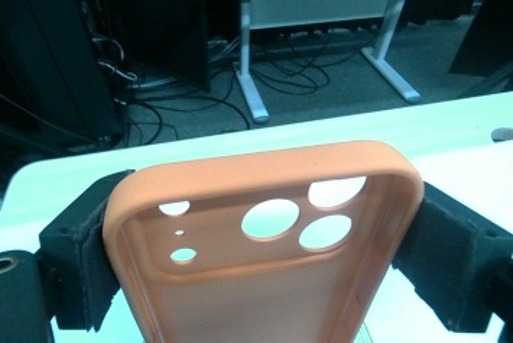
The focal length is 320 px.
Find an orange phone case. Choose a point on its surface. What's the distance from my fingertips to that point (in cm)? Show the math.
Where the fingertips would meet: at (256, 190), depth ~ 11.4 cm
Orange phone case: at (226, 277), depth ~ 8.8 cm
Ahead = object depth - fingertip depth = 8.8 - 11.4 = -2.6 cm
Right of the fingertips ~ -1.1 cm
Down from the fingertips ~ 2.3 cm
Straight-line distance = sqrt(ahead**2 + right**2 + down**2) = sqrt((-2.6)**2 + (-1.1)**2 + 2.3**2) = 3.6 cm
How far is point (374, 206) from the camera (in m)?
0.08
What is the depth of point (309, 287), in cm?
9.6
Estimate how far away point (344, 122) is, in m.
0.38
